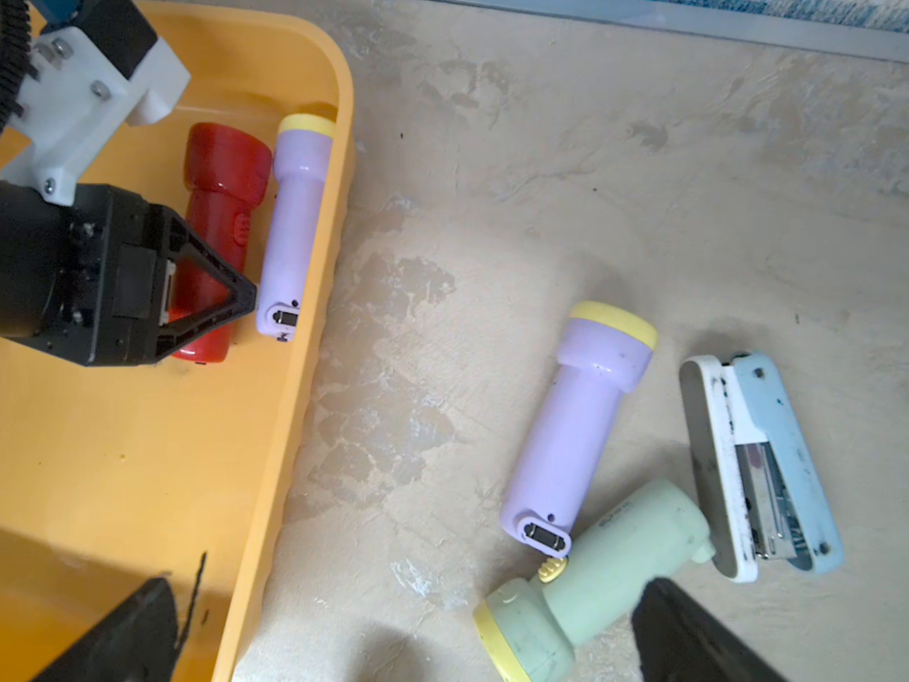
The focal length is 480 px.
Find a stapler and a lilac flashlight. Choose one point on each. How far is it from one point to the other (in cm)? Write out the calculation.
Stapler: at (762, 498), depth ≈ 23.8 cm
Lilac flashlight: at (607, 344), depth ≈ 23.9 cm
Difference across the image ≈ 10.5 cm
Depth difference = 23.9 − 23.8 = 0.1 cm
Straight-line distance = √(difference across the image² + depth difference²) = √(10.5² + 0.1²) = 10.5 cm
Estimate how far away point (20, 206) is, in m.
0.176
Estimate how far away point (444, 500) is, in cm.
27.8
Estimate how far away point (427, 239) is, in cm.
30.6
